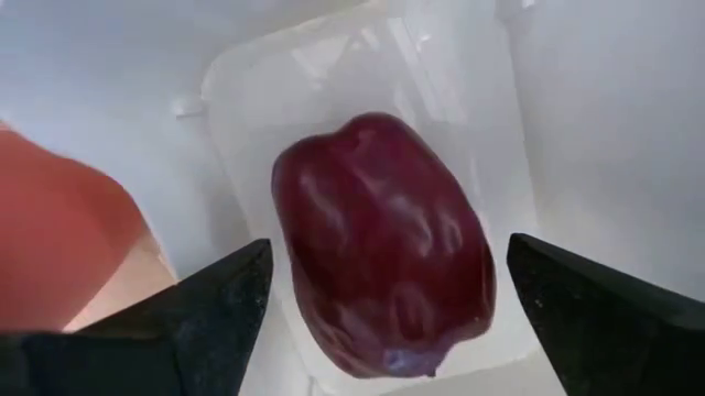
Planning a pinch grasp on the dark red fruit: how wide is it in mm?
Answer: 60 millimeters.
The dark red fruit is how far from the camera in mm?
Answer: 99 millimeters.
